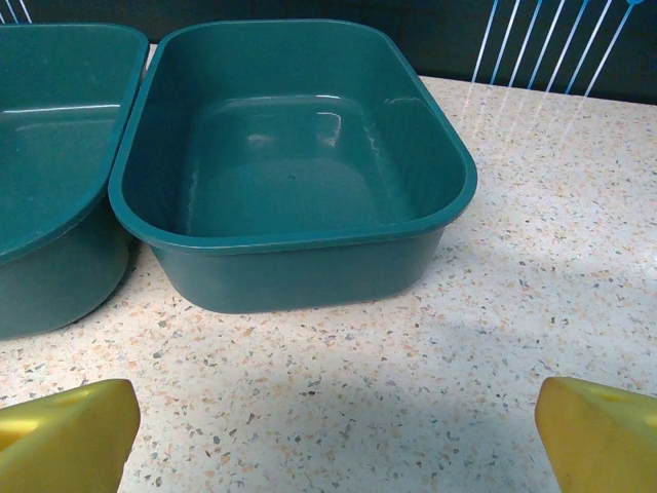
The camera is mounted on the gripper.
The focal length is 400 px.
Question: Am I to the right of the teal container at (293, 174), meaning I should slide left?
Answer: yes

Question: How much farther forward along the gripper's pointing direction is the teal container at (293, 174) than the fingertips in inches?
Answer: Around 8 inches forward.

